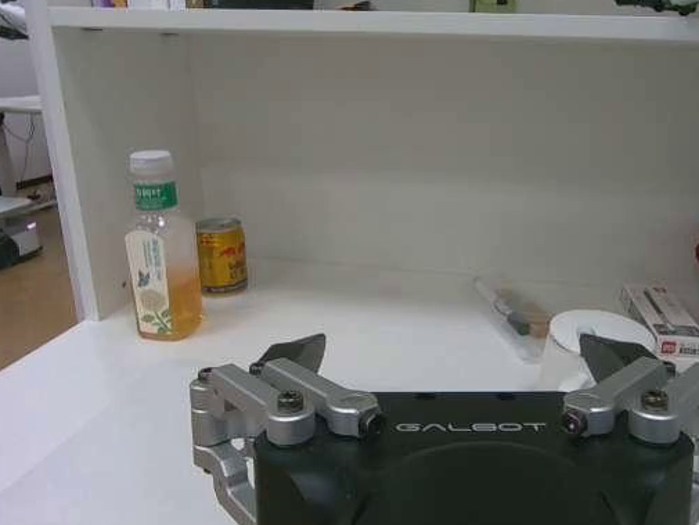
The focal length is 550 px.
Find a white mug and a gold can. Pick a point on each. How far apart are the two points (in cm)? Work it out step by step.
White mug: pixel (564, 370), depth: about 42.9 cm
Gold can: pixel (219, 238), depth: about 68.7 cm
Gap in the image plane: about 38.2 cm
Depth gap = 68.7 - 42.9 = 25.8 cm
Straight-line distance = sqrt(gap in the image plane^2 + depth gap^2) = sqrt(38.2^2 + 25.8^2) = 46.1 cm
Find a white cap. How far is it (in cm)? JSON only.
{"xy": [151, 162], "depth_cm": 55.5}
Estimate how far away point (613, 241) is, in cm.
75.7
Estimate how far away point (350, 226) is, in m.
0.809
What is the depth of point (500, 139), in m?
0.739
